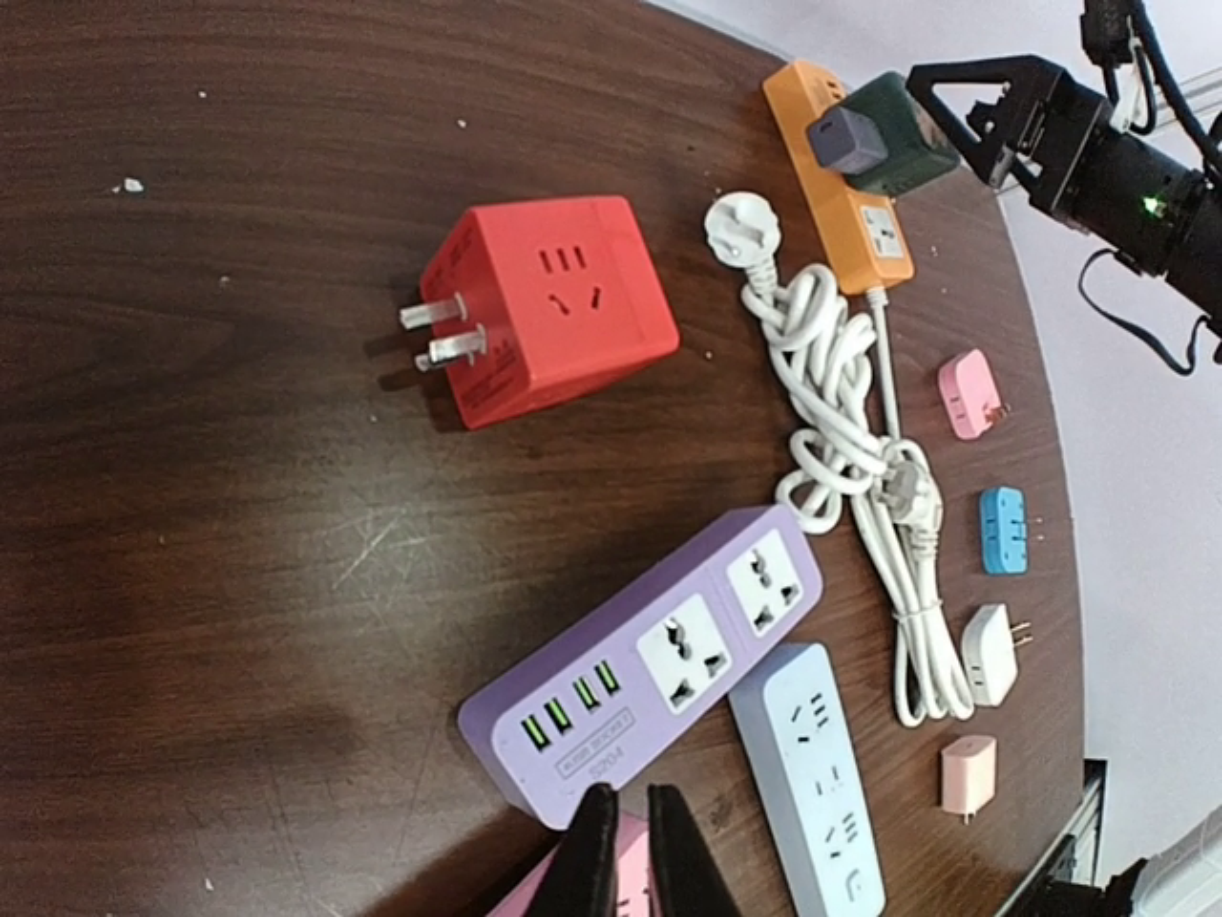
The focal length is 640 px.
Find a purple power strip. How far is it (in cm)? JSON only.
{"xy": [596, 702], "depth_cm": 20.5}
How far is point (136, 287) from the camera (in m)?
0.165
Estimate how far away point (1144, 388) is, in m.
0.527
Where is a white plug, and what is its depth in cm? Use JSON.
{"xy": [739, 220], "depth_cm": 27.0}
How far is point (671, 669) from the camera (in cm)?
22.3
